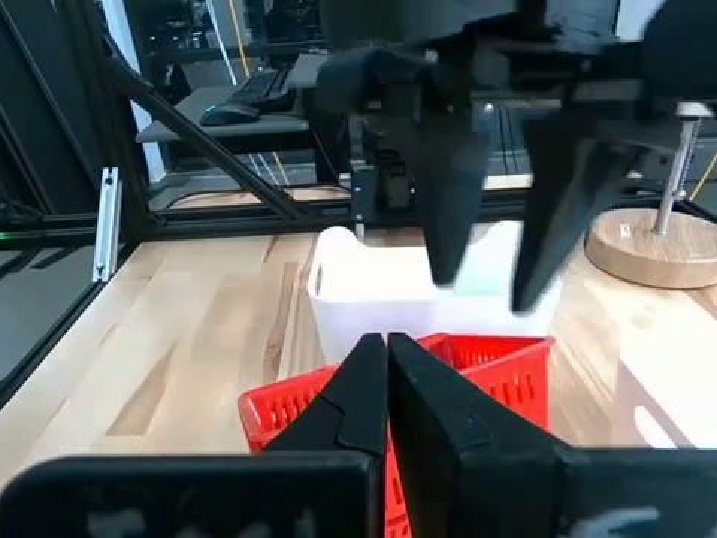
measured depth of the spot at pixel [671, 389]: 0.28 m
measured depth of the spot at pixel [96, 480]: 0.03 m
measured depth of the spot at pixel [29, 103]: 2.36 m
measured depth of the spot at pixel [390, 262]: 0.48 m
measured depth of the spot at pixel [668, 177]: 0.51 m
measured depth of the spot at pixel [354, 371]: 0.08 m
